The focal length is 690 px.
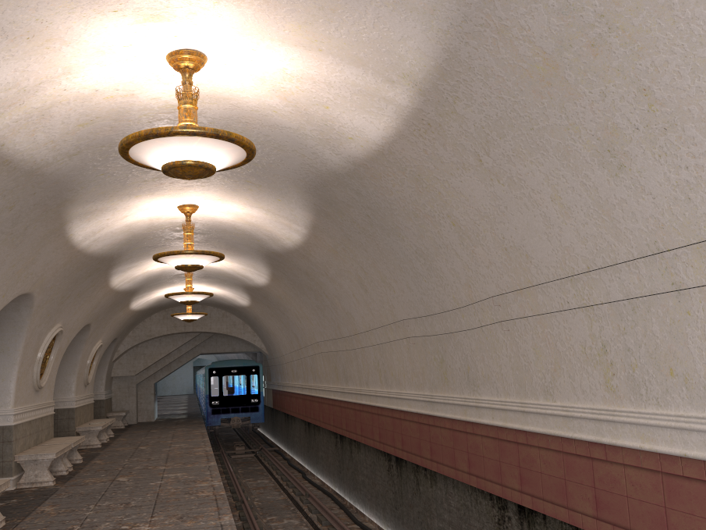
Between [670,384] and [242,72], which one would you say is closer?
[670,384]

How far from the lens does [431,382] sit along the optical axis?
8.43 metres

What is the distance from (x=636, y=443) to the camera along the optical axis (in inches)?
180

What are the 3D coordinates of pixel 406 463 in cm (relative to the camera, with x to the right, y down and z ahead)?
(76, 284, 988)

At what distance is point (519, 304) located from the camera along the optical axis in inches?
232

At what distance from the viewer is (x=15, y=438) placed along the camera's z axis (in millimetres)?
10772

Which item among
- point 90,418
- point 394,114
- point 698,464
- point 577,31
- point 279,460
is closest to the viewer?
point 577,31

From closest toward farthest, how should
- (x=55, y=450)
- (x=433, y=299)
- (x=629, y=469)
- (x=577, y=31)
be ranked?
(x=577, y=31), (x=629, y=469), (x=433, y=299), (x=55, y=450)

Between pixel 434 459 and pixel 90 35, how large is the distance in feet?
20.0

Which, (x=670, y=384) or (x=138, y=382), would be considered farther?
(x=138, y=382)

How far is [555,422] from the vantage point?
5.60m

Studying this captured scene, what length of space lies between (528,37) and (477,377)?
4.03m

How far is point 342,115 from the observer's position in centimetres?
592

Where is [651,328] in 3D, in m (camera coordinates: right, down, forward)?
(1.87, 0.40, 4.35)

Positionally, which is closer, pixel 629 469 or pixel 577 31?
pixel 577 31

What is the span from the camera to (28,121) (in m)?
5.51

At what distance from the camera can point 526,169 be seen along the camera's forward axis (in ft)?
15.9

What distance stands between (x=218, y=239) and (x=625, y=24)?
9672 millimetres

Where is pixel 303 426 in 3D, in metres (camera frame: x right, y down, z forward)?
(-1.37, 4.41, 18.83)

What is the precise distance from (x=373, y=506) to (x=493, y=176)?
8.04 m

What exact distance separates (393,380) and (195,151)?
590 centimetres

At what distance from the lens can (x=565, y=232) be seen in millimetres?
4882

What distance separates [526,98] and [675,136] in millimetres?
999
